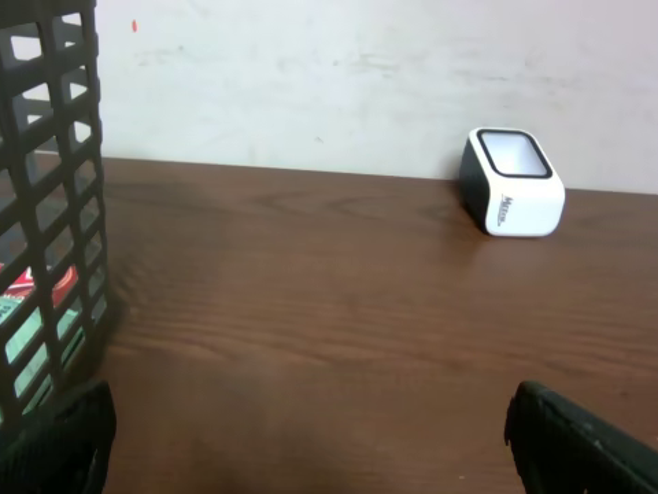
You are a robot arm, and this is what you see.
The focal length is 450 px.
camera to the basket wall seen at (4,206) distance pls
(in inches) 6.9
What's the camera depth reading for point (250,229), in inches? 17.9
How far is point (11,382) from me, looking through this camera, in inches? 7.3
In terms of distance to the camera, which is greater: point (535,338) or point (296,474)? point (535,338)
